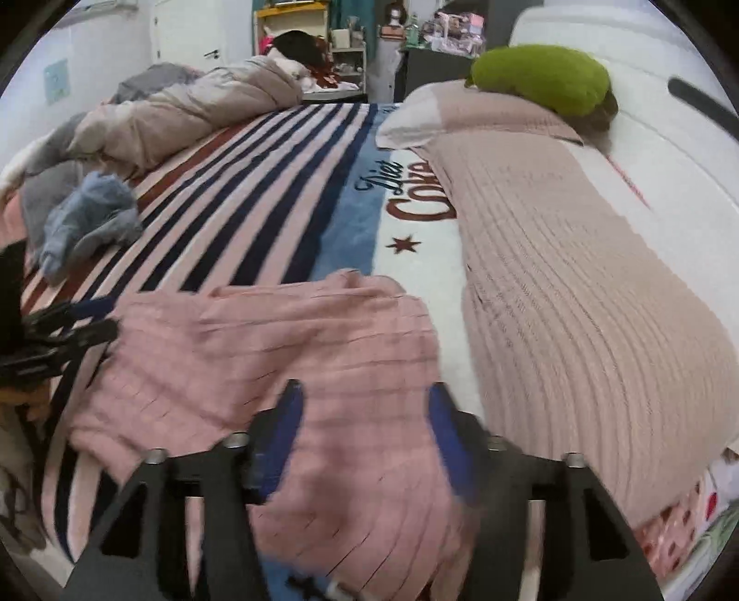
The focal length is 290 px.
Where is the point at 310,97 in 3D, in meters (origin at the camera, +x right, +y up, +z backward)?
(-0.296, 1.244, -1.265)

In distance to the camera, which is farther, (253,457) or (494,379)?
(494,379)

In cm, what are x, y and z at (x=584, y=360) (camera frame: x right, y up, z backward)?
(15.1, -3.1, -14.8)

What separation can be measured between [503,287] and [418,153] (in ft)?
1.365

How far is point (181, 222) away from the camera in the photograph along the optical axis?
378mm

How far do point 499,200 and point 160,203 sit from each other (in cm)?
58.9

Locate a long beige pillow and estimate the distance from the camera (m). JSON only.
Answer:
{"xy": [578, 301], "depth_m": 0.180}

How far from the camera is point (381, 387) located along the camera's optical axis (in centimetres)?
16.3

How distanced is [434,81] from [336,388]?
130.0 cm

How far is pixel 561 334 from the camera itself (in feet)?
0.559

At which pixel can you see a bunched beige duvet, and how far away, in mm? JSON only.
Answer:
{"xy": [185, 116], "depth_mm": 550}

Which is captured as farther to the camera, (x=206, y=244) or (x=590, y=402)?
(x=206, y=244)

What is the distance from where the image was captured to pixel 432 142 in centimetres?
48.9

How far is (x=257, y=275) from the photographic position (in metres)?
0.300

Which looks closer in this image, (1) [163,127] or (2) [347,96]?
(1) [163,127]

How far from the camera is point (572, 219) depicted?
254mm

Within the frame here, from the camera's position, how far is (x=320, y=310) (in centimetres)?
18.8

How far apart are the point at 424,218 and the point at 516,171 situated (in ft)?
0.516

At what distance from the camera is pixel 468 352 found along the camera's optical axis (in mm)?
237
